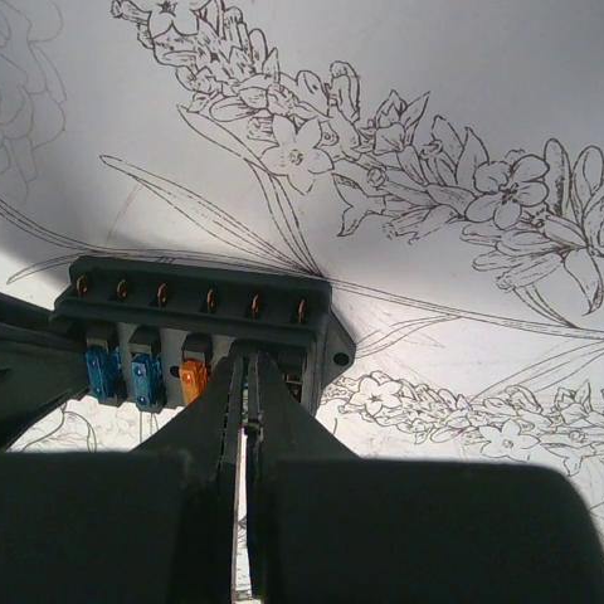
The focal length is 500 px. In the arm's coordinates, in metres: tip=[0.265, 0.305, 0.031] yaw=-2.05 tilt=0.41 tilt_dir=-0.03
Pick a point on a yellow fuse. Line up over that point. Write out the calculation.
Yellow fuse: at (193, 371)
Where the gripper would land: (254, 308)
Error right in the image ≈ -0.013 m
Error up in the image ≈ -0.006 m
Image right, in the arm's axes = (cos(yaw), sin(yaw)) = (cos(-2.05), sin(-2.05)) = (-0.461, -0.887)
Image up, in the arm's axes = (-sin(yaw), cos(yaw)) = (0.887, -0.461)
Move = error right · image right + error up · image up = -0.013 · (-0.461, -0.887) + (-0.006) · (0.887, -0.461) = (0.001, 0.014) m
New position = tip + move = (0.265, 0.305) + (0.001, 0.014) = (0.266, 0.319) m
Length of the move = √(0.001² + 0.014²) = 0.014 m
Lined up to begin with (within 0.02 m)? 0.014 < 0.02, so yes
